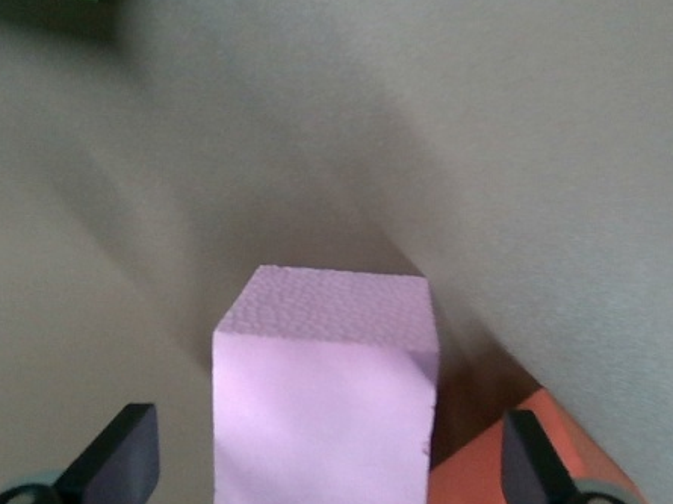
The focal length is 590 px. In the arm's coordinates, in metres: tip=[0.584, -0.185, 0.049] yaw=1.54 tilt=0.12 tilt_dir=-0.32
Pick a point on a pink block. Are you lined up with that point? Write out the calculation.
Pink block: pixel (324, 376)
Spot straight below the gripper: (330, 438)
Error right in the picture: about 0.000 m
Error up in the picture: about 0.021 m
Picture right, in the arm's axes = (cos(yaw), sin(yaw)) = (cos(1.54), sin(1.54)) = (0.031, 1.000)
Picture up, in the arm's axes = (-sin(yaw), cos(yaw)) = (-1.000, 0.031)
Move = error right * picture right + error up * picture up = 0.000 * (0.031, 1.000) + 0.021 * (-1.000, 0.031) = (-0.021, 0.001) m
Goal = tip + move = (0.584, -0.185) + (-0.021, 0.001) = (0.563, -0.184) m
Length of the move = sqrt((-0.021)^2 + 0.001^2) = 0.021 m
Lined up (within 0.02 m)? 0.021 >= 0.02, so no
